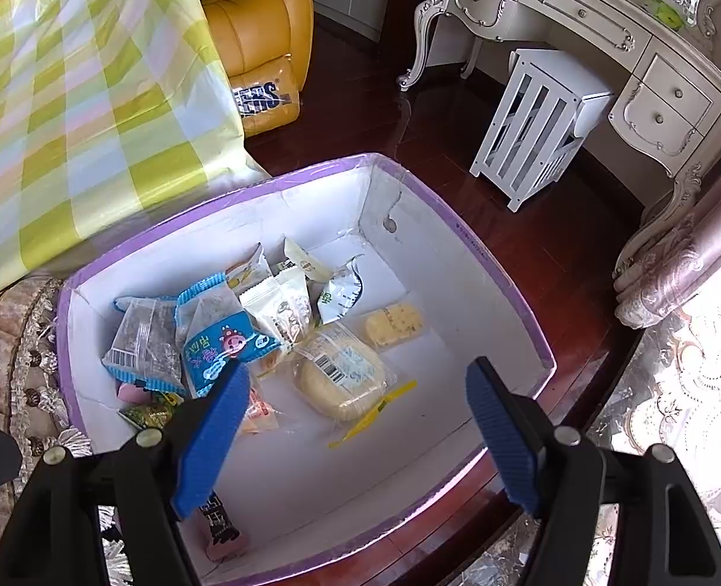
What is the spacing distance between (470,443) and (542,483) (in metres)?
0.191

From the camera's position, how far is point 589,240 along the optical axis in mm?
1133

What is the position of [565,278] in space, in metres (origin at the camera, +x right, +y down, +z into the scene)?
(0.659, -0.041, 1.030)

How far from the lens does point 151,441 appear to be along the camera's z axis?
68 mm

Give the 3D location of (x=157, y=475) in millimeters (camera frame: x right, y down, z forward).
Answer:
(-43, 40, 61)

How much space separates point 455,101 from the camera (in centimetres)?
144.1

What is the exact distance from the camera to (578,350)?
91.2 centimetres

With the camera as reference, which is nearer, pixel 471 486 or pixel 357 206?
pixel 357 206

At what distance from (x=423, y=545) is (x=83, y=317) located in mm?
758

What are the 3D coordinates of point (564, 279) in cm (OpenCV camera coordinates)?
(65.0, -3.5, 102.4)

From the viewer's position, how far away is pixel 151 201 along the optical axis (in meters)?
0.235

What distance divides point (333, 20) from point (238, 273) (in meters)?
2.175

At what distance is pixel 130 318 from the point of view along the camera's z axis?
0.817 ft

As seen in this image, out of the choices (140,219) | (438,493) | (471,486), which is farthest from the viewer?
(471,486)

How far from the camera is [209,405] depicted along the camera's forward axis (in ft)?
0.283

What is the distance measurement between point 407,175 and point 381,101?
125.3cm

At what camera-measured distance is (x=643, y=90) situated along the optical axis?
2.152 ft

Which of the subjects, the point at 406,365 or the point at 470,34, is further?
the point at 470,34

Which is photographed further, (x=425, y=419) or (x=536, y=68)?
(x=536, y=68)

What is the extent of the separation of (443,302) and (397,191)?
111mm

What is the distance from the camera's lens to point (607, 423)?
2.327 ft

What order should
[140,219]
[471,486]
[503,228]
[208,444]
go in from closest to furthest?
[208,444] → [140,219] → [471,486] → [503,228]

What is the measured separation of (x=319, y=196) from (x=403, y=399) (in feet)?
0.652
